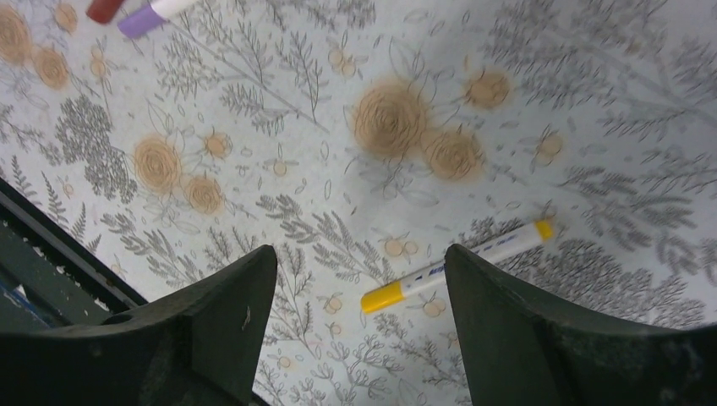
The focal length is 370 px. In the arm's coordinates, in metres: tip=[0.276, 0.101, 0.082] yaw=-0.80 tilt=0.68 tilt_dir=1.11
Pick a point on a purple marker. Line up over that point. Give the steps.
Purple marker: pixel (138, 27)
Spot straight below the gripper: (395, 206)
Error right in the picture ≈ -0.166 m
Error up in the picture ≈ 0.111 m
Picture right, in the arm's axes = (cos(yaw), sin(yaw)) = (cos(-0.80), sin(-0.80)) = (0.697, -0.717)
Picture up, in the arm's axes = (-sin(yaw), cos(yaw)) = (0.717, 0.697)
Move = error right × picture right + error up × picture up = -0.166 × (0.697, -0.717) + 0.111 × (0.717, 0.697) = (-0.036, 0.196) m
New position = tip + move = (0.276, 0.101) + (-0.036, 0.196) = (0.240, 0.297) m
Length of the move = √((-0.036)² + 0.196²) = 0.199 m
Lined up before the move (within 0.02 m)? 0.199 ≥ 0.02, so no
